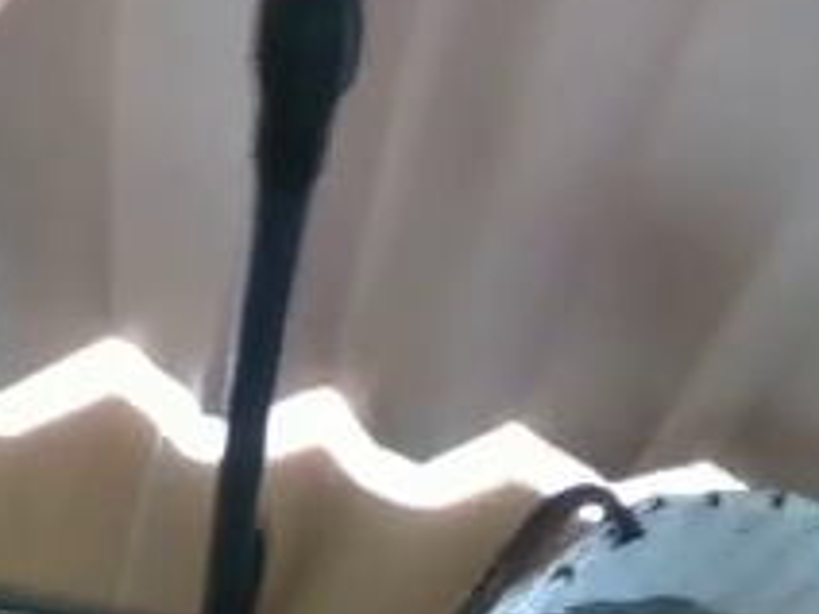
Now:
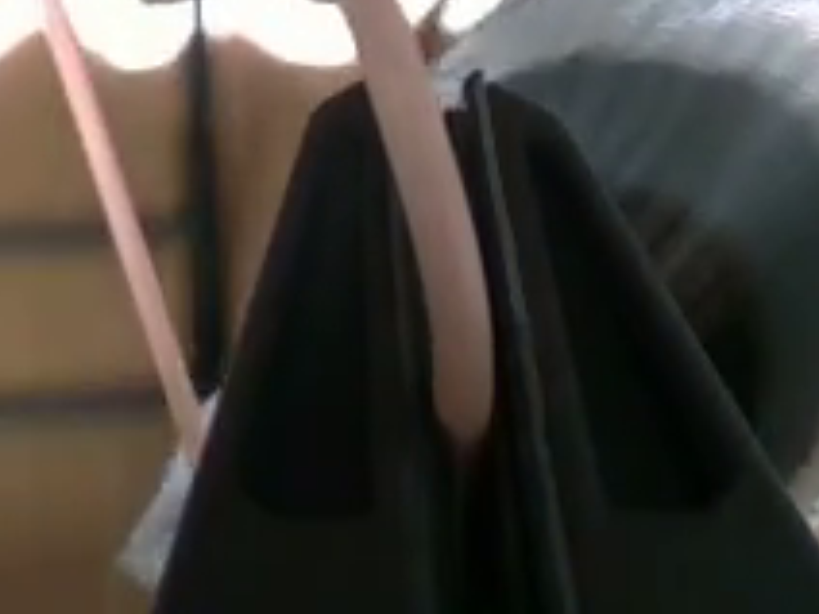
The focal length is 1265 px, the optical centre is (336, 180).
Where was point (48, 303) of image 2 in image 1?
out of view
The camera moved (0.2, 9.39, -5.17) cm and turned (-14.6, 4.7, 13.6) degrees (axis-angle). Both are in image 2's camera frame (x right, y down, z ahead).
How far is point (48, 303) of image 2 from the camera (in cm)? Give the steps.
In image 1: out of view, so can't triangulate
Depth ~ 108.1 cm
